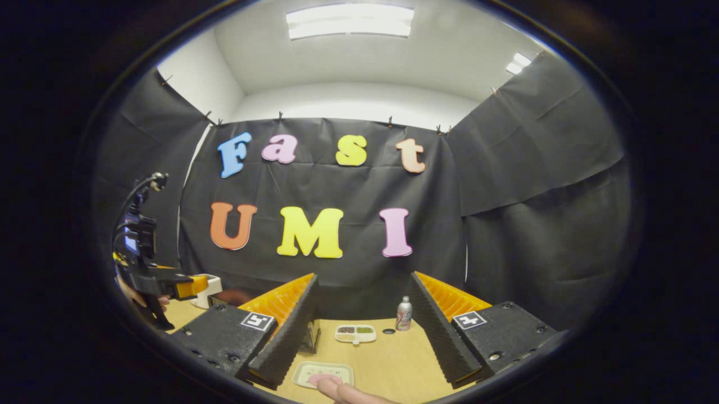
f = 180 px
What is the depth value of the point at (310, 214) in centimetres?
Around 96.7 centimetres
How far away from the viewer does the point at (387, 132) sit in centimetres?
Around 124.9 centimetres
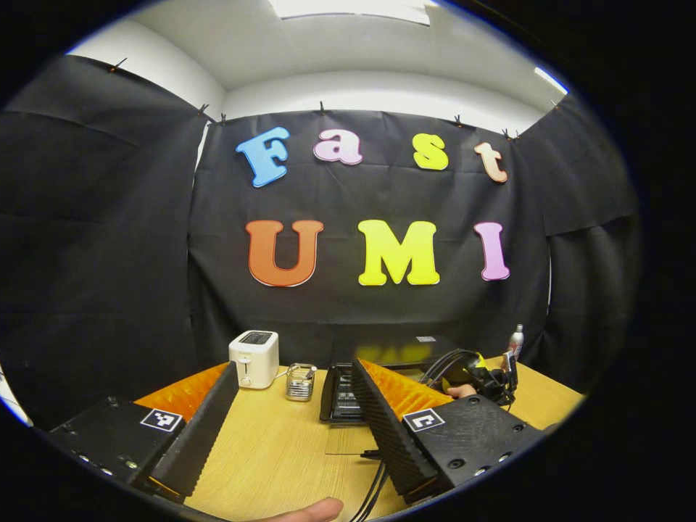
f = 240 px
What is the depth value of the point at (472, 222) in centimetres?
Around 91.1 centimetres
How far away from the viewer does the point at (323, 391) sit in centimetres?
Around 38.8 centimetres
